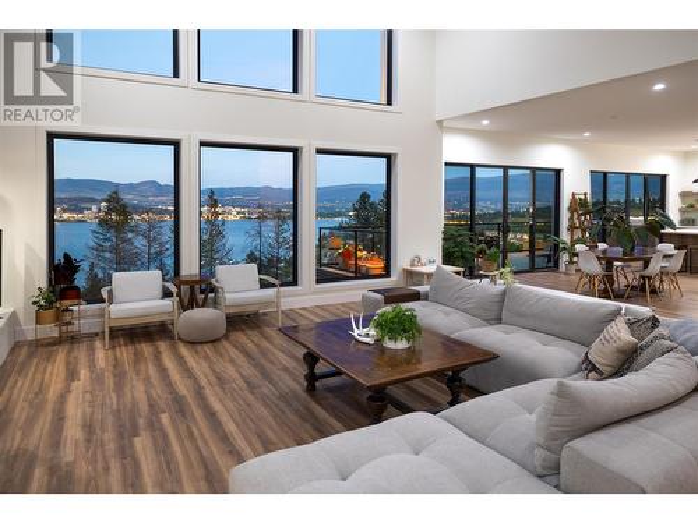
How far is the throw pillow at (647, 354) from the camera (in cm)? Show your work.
Edge pixels: (616, 375), (674, 341)
Actual span ≈ 34.9 cm
Apparent span = √((674 - 616)² + (375 - 341)²) = 67 px
Focal length ≈ 490 px
Depth = focal length · actual span / apparent span = 490 · 34.9 / 67 = 255.2 cm
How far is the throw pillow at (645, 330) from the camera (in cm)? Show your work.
Edge pixels: (632, 336), (655, 315)
Actual span ≈ 18.1 cm
Apparent span = √((655 - 632)² + (336 - 315)²) = 31 px
Depth = focal length · actual span / apparent span = 490 · 18.1 / 31 = 286.1 cm
